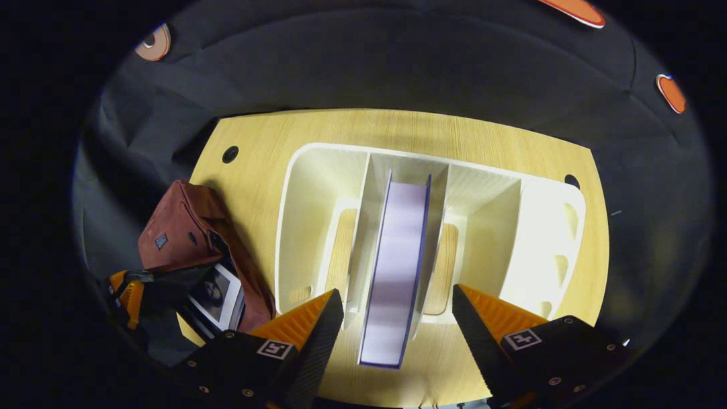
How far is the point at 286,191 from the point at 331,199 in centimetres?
14.7

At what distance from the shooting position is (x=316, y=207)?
32.8cm

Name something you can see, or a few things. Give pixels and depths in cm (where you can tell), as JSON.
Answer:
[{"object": "bookshelf", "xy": [426, 225]}, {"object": "upright book", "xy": [396, 272], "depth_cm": 13.3}]

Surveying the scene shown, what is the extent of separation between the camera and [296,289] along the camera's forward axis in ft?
0.94

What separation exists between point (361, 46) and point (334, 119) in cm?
26.4

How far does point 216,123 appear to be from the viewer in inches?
21.45

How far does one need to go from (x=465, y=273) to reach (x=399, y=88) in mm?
368

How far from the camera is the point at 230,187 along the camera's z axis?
455 millimetres

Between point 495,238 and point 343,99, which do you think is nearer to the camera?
point 495,238

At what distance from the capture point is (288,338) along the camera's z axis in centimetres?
8.4

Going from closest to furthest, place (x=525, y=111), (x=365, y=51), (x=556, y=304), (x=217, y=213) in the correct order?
(x=556, y=304) < (x=365, y=51) < (x=525, y=111) < (x=217, y=213)

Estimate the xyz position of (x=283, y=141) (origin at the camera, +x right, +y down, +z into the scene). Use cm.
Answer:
(-19.3, -16.7, 47.0)

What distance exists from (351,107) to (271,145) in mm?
212

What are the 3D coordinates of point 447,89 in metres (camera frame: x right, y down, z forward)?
(0.132, -0.217, 0.292)

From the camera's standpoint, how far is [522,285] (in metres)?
0.17

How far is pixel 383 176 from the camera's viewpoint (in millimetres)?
262

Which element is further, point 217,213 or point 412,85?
point 217,213

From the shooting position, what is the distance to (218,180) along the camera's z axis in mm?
470
